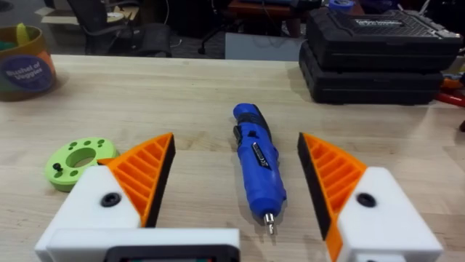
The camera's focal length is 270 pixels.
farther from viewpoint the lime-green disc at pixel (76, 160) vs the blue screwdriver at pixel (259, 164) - The lime-green disc.
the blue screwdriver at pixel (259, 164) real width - 4.7 cm.
